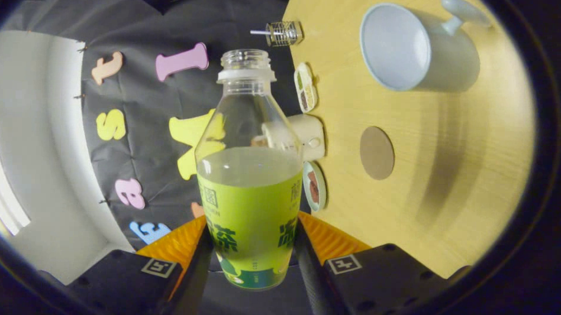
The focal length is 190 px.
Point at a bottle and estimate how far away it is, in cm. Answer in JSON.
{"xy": [247, 151], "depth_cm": 8.8}
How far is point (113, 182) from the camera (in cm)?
95.5
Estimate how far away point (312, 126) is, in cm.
50.5
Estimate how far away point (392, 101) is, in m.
0.227
